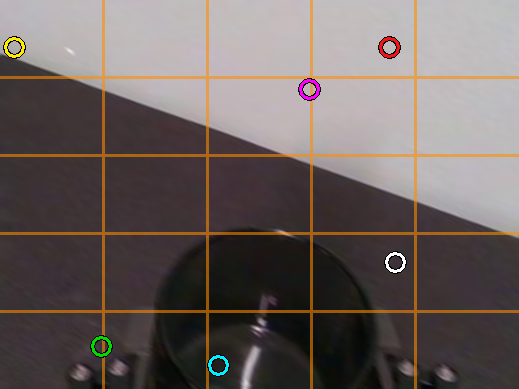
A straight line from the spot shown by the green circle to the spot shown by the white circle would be 14.9 cm long.
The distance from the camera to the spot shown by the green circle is 21.6 cm.
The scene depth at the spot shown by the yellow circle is 35.5 cm.
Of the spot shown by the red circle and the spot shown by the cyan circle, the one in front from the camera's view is the spot shown by the cyan circle.
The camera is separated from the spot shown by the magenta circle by 29.9 cm.
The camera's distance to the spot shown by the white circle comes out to 27.8 cm.
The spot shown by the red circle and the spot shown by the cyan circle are 17.5 cm apart.
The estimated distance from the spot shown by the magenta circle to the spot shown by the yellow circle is 20.9 cm.
